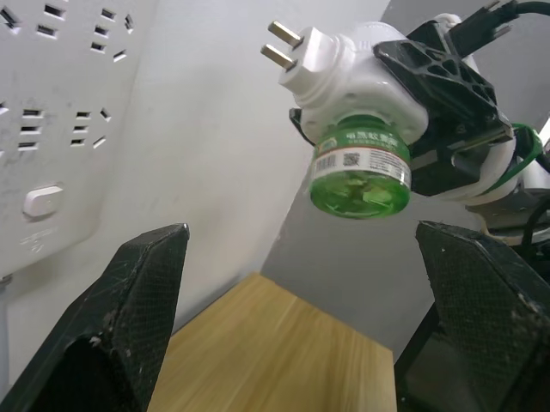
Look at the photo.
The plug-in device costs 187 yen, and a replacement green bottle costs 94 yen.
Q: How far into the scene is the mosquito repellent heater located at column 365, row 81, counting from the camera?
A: about 135 mm
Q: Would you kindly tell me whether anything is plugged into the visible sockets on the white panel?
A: No, they are empty
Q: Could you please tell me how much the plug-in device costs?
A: 187 yen
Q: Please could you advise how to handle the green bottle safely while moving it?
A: Grip gently and keep it upright
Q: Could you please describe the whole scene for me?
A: A robot arm holds a white two-pin plug-in device with a green bottle of liquid attached underneath. A white power outlet panel with several sockets and a switch is on the left, and a light wooden surface lies below. Dark gripper fingers show at the lower left and right, with a pale wall behind.
